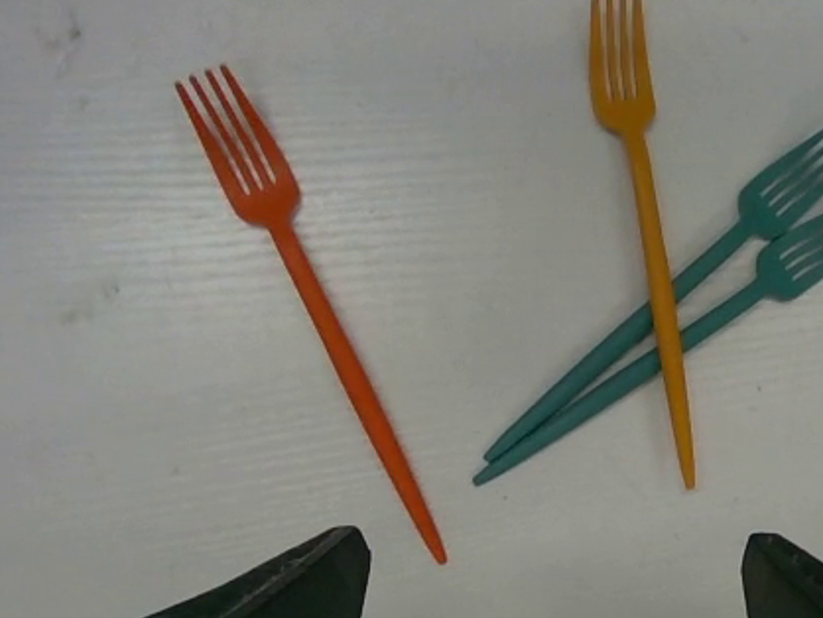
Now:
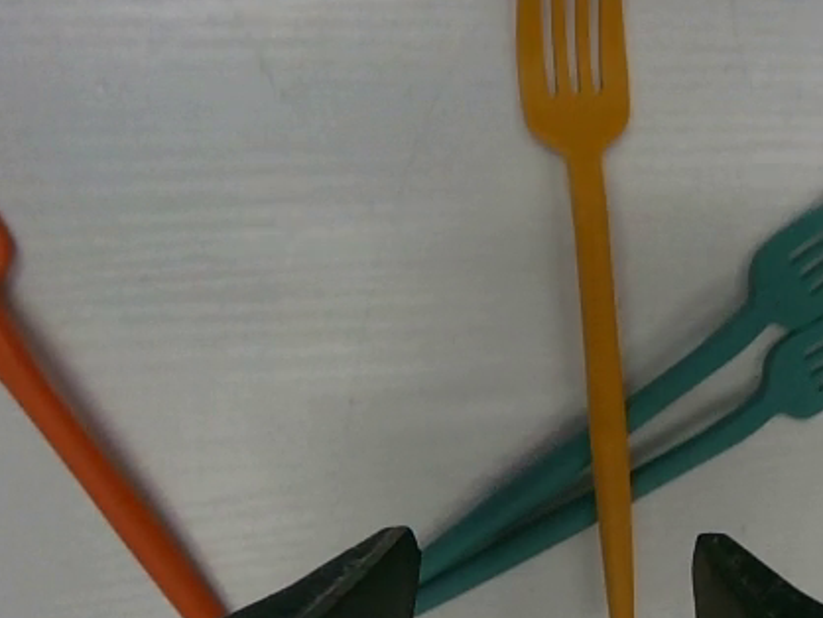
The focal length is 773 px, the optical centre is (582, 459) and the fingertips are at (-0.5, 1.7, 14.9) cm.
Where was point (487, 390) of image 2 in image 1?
[579, 285]
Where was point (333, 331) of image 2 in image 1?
[482, 252]
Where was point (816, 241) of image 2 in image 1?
[778, 182]
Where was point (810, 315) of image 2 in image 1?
[780, 230]
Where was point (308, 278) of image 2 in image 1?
[467, 218]
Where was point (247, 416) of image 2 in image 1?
[427, 309]
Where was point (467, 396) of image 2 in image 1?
[566, 289]
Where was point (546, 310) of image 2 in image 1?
[614, 231]
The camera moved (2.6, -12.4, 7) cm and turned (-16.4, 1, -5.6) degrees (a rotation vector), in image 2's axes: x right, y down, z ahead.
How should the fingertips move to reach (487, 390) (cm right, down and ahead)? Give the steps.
Match in image 1: (579, 285)
Lens distortion: small
Without the rotation = (579, 285) rotated by (16.4, -1, 5.6) degrees = (595, 29)
Disparity in y = 29 − 390 = -361 px
Pixels from centre = 29 − 459 = -430 px
Depth = (focal length × move down − pixels from centre × move ahead) / disparity = (773 × (-12.4) − (-430) × 7) / (-361) = (-9585.2 − (-3010)) / (-361) = -6575.2 / (-361) = 18.2 cm
Right of the camera = (x − centre x) × depth / focal length = (487 − 582) × 18.2 / 773 = -2.2 cm
Down from the camera = (y − centre y) × depth / focal length = (390 − 459) × 18.2 / 773 = -1.6 cm
From the fingertips = (right, down, depth) − fingertips = (-2.2, -1.6, 18.2) − (-0.5, 1.7, 14.9) = (-1.7, -3.3, 3.3) cm
Would the fingertips close on that exact spot? no
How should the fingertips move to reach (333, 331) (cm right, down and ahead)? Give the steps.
Match in image 1: (482, 252)
Lens distortion: small
Without the rotation = (482, 252) rotated by (16.4, -1, 5.6) degrees = (489, -25)
Disparity in y = -25 − 331 = -356 px
Pixels from centre = -25 − 459 = -484 px
Depth = (focal length × move down − pixels from centre × move ahead) / disparity = (773 × (-12.4) − (-484) × 7) / (-356) = (-9585.2 − (-3388)) / (-356) = -6197.2 / (-356) = 17.4 cm
Right of the camera = (x − centre x) × depth / focal length = (333 − 582) × 17.4 / 773 = -5.6 cm
Down from the camera = (y − centre y) × depth / focal length = (331 − 459) × 17.4 / 773 = -2.9 cm
From the fingertips = (right, down, depth) − fingertips = (-5.6, -2.9, 17.4) − (-0.5, 1.7, 14.9) = (-5.1, -4.6, 2.5) cm
Would the fingertips close on that exact spot? no
